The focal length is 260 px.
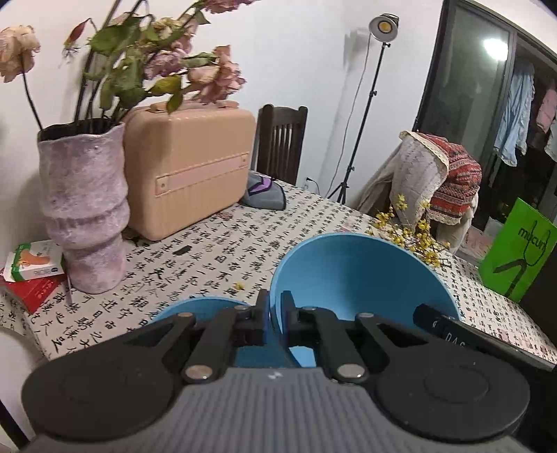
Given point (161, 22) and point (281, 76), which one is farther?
point (281, 76)

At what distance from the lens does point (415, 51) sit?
1366 mm

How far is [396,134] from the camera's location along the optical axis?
170.1 centimetres

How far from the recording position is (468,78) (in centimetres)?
136.4

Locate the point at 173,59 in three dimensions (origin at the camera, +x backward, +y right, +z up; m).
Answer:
(-0.266, -0.134, 0.225)

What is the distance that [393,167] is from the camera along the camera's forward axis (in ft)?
3.92

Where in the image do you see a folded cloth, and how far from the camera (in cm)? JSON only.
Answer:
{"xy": [261, 193], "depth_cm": 71.2}

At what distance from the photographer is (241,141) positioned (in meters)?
0.54

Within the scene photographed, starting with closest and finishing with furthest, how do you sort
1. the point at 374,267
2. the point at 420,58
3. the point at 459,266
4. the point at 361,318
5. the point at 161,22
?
the point at 361,318
the point at 374,267
the point at 161,22
the point at 459,266
the point at 420,58

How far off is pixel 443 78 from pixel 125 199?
221.2 cm

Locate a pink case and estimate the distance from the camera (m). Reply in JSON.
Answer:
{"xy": [188, 167], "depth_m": 0.439}

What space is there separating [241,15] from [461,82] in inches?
73.27

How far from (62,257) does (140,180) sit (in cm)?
18.1

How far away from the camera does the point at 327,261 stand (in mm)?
212

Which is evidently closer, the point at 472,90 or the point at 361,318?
the point at 361,318

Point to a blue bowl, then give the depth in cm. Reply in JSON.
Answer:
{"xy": [355, 279], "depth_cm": 22.0}

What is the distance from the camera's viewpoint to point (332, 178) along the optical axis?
1.98 meters

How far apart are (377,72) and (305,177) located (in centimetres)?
93.2

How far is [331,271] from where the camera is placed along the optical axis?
8.48 inches

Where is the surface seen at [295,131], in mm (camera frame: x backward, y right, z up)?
(-1198, 92, 484)
